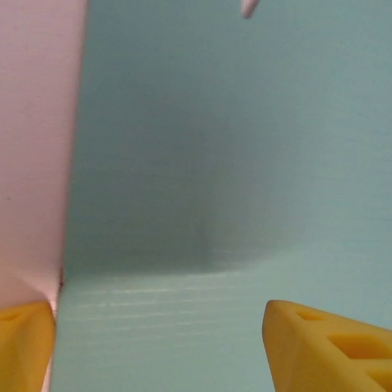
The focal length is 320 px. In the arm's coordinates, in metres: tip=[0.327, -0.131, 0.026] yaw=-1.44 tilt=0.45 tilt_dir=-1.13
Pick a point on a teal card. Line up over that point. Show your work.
Teal card: at (243, 163)
Where the gripper would land: (146, 288)
Gap right in the image: about 0.034 m
Gap up in the image: about 0.038 m
Image right, in the arm's axes = (cos(yaw), sin(yaw)) = (cos(-1.44), sin(-1.44)) = (0.130, -0.991)
Image up, in the arm's axes = (-sin(yaw), cos(yaw)) = (0.991, 0.130)
Move = gap right * image right + gap up * image up = 0.034 * (0.130, -0.991) + 0.038 * (0.991, 0.130) = (0.042, -0.029) m
Target = tip + move = (0.327, -0.131) + (0.042, -0.029) = (0.369, -0.160) m
Distance to move = sqrt(0.042^2 + (-0.029)^2) = 0.051 m
Lined up before moving (within 0.02 m)? 0.051 >= 0.02, so no
